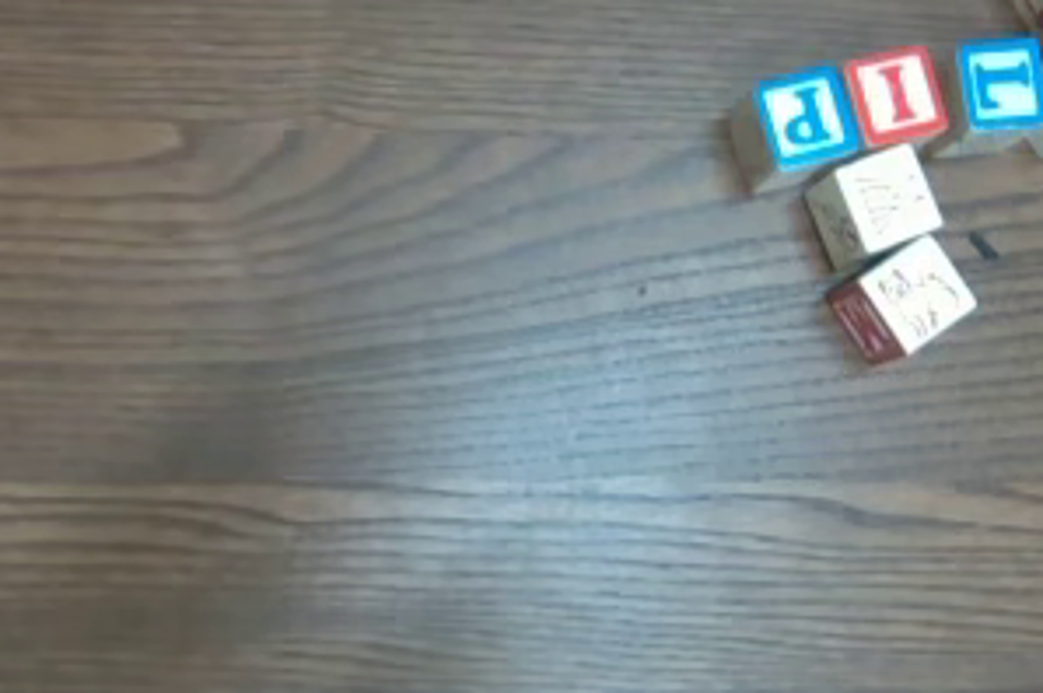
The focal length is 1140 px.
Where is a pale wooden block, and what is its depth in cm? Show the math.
Location: (876, 208)
Edge pixels: (820, 230), (926, 183)
Apparent size = sqrt((926 - 820)^2 + (230 - 183)^2) = 116 px
True size: about 3.7 cm
Depth = focal length * true size / apparent size = 1140 * 3.7 / 116 = 36.4 cm
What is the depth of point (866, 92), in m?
0.38
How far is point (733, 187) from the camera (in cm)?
40.3
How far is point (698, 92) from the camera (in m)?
0.41
